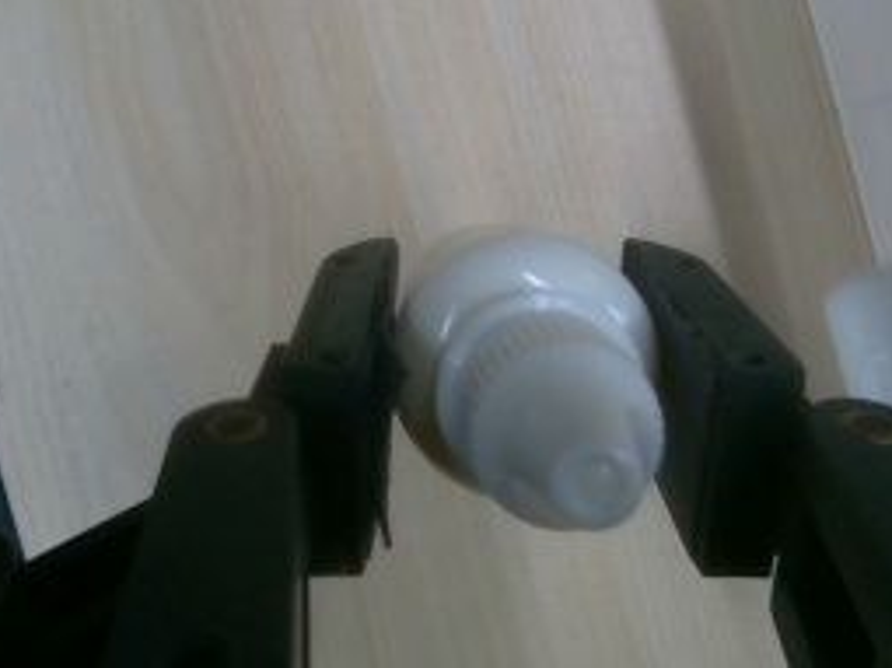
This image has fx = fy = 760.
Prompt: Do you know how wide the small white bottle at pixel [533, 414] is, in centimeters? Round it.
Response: 3 cm

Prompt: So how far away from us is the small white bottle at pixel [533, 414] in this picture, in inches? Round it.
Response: 3 in

